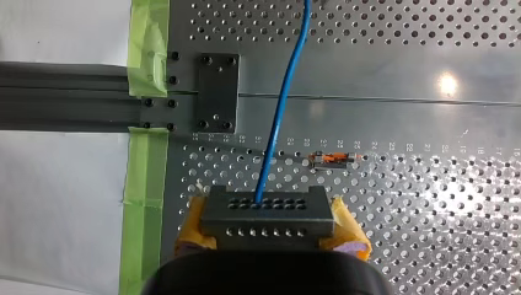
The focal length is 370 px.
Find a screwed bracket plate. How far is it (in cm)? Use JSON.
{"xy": [215, 105], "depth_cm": 45.8}
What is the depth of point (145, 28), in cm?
47.2
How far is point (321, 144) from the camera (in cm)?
44.9
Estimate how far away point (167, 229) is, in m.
0.462
